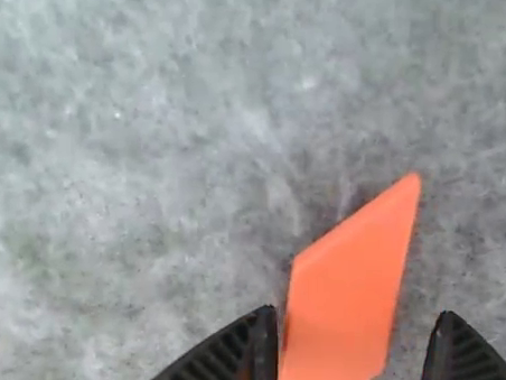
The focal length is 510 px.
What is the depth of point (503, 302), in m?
0.136
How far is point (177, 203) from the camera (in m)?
0.126
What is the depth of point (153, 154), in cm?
12.3
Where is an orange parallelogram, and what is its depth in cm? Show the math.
Pixel: (346, 277)
Edges: (288, 297), (392, 319)
Size in pixels = √((392 − 288)² + (319 − 297)²) = 106 px
Real size ≈ 2.6 cm
Distance = focal length × real size / size in pixels = 510 × 2.6 / 106 = 12.5 cm
